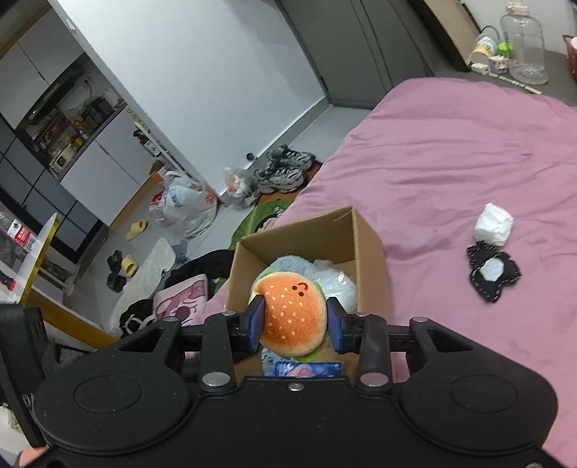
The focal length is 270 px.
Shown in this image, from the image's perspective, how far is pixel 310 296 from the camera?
136 millimetres

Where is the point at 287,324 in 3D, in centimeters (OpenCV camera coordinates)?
(-0.4, 4.2, 12.7)

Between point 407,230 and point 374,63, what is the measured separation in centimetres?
116.8

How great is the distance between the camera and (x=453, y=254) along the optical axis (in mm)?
279

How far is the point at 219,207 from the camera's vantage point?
140.6cm

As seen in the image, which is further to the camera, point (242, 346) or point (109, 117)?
point (109, 117)

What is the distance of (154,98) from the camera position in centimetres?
94.7

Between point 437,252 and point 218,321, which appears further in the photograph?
point 437,252

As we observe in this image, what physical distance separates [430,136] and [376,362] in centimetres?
43.6

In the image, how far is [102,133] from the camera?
1.676 meters

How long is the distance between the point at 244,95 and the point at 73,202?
2227 millimetres

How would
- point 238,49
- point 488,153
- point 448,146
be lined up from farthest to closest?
point 238,49, point 448,146, point 488,153

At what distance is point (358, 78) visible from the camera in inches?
48.94

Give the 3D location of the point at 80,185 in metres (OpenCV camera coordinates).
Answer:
(-1.815, -0.455, 1.698)

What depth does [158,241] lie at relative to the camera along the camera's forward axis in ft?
5.069

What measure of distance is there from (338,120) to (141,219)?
159.3 cm

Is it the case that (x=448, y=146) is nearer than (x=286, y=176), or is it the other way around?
(x=448, y=146)

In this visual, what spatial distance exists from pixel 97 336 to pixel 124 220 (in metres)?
1.668

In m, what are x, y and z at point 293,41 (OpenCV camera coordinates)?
(-0.017, -1.117, 1.220)

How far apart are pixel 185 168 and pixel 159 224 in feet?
1.577

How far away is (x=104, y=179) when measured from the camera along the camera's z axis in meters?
1.843

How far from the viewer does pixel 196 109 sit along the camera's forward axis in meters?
1.095

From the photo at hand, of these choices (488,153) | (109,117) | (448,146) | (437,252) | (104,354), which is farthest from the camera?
(109,117)
